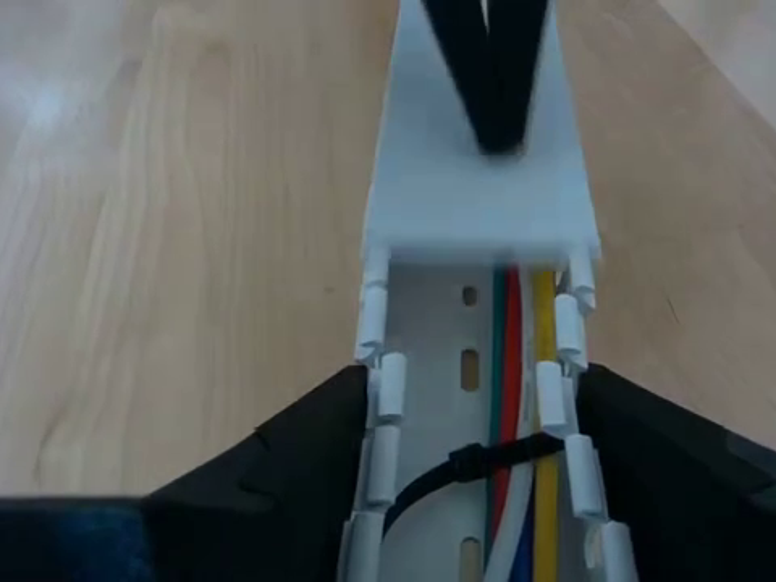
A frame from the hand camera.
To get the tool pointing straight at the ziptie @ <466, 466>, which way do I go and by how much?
left by 0.002 metres and down by 0.021 metres
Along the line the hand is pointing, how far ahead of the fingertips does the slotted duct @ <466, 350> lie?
around 0.029 metres
